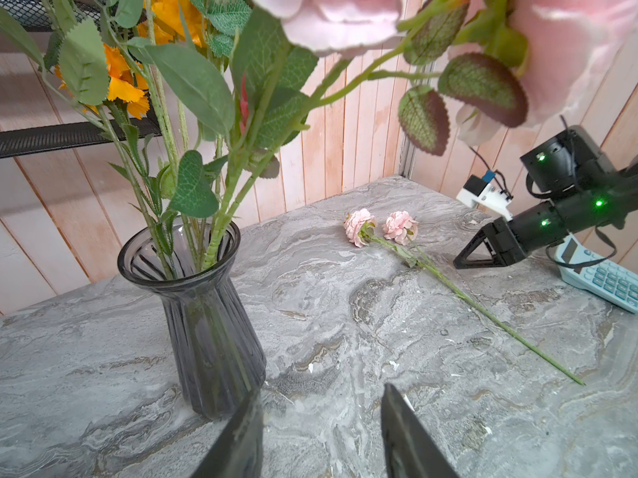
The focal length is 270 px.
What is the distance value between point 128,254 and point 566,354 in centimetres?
56.3

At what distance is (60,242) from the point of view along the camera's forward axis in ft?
1.469

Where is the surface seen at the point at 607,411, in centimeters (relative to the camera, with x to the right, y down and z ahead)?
(35.8, 20.0, 32.4)

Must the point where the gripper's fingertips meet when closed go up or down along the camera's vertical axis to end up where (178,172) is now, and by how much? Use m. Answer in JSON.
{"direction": "up", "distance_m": 0.082}

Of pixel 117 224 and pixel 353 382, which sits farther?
pixel 117 224

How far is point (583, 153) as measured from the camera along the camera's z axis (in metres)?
0.336

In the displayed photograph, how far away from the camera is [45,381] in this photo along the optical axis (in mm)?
356

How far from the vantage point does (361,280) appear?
50.1 cm

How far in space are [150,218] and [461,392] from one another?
0.405 meters

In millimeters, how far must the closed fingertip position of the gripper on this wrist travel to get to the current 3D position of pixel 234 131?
115

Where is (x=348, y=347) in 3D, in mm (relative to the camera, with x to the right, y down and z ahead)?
(43, 151, 393)

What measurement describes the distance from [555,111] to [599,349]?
48.7cm

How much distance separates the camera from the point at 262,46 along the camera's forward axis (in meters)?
0.111

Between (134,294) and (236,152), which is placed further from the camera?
(134,294)

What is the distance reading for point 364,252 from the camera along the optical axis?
56.7 centimetres

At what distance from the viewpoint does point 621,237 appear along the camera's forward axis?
0.559 m

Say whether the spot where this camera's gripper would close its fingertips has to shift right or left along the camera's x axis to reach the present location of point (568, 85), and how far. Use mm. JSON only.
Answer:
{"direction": "right", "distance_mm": 77}

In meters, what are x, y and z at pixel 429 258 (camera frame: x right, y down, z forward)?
(0.229, 0.039, 0.551)

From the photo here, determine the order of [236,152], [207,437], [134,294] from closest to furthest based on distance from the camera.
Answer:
[236,152] < [207,437] < [134,294]

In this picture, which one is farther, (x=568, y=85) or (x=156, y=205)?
(x=156, y=205)

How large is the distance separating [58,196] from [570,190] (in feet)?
2.448

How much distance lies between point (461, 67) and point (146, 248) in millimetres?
261

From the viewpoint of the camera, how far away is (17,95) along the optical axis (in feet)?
1.195

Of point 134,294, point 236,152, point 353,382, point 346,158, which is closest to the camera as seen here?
point 236,152

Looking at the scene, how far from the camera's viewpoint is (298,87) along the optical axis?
12.8 centimetres

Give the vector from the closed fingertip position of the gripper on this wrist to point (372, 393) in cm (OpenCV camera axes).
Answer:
(6.8, 13.5, 24.7)

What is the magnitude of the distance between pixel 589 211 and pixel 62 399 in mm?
713
